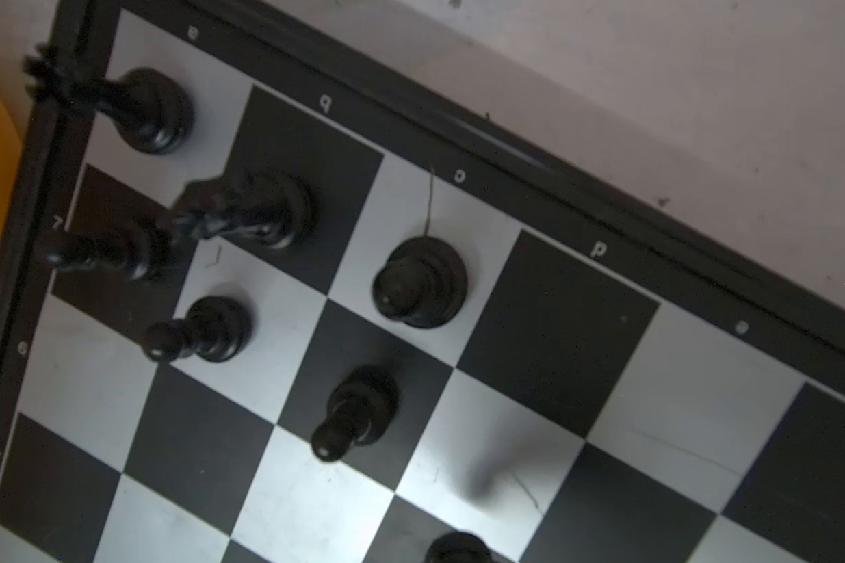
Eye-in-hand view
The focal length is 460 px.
Query: Seen in the photo, is the black pawn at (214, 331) positioned left or right of the board at (775, 522)? Return JSON.
Result: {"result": "left"}
Query: Is the black pawn narrow enough for fingers limited to a 3 cm opening? Return JSON.
Result: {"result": true}
